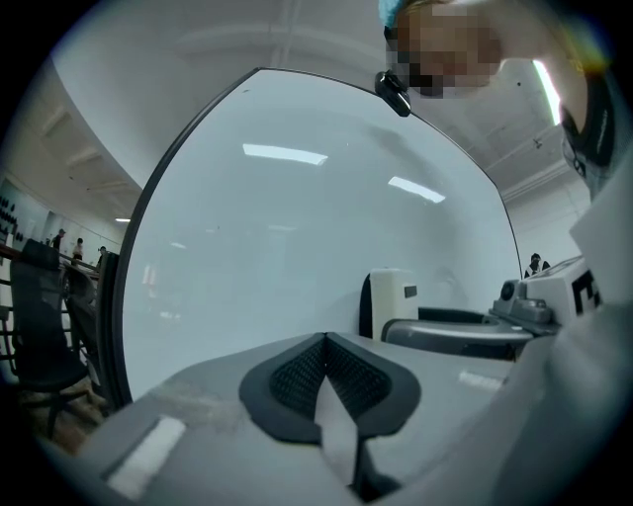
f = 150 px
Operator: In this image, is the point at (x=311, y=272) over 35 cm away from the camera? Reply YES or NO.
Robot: NO
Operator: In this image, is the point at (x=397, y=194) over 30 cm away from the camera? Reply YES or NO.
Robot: NO
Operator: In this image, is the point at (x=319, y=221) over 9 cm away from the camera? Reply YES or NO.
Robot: YES
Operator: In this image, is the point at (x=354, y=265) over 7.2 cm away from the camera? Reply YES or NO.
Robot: YES
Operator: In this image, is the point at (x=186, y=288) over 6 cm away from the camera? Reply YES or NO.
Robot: YES
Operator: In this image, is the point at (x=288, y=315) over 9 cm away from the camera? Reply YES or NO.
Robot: YES
